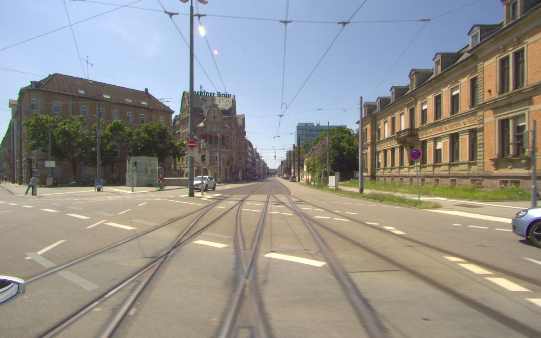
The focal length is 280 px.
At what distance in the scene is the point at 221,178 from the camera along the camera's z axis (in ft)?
196

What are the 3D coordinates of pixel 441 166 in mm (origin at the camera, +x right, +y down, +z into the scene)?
(16940, -707, 27510)

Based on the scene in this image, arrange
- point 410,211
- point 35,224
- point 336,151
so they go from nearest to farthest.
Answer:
point 35,224
point 410,211
point 336,151

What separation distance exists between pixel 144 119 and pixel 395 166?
51.6 metres

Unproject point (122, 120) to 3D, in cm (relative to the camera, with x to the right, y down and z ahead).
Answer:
(-2531, -884, 4730)

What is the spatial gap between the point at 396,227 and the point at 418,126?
90.9ft

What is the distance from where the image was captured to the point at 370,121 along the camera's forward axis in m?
45.4

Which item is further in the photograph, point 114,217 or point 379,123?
point 379,123

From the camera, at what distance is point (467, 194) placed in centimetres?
1725

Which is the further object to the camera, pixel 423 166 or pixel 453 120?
pixel 423 166

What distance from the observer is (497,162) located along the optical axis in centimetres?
1951

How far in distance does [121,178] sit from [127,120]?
11.5 metres

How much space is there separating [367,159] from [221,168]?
30.3m

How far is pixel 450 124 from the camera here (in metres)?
26.0

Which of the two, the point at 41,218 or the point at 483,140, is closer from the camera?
the point at 41,218

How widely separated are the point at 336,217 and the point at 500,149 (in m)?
17.0

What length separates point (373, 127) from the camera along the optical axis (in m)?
45.0

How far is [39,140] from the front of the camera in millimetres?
39356

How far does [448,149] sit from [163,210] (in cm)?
2611

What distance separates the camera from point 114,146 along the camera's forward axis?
49.3 meters

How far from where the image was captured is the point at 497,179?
19.6 m

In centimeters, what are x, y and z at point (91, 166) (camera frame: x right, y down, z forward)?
(-3359, -146, 5167)

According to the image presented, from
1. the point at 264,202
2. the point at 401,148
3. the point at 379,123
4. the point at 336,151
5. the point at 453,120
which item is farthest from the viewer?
the point at 336,151
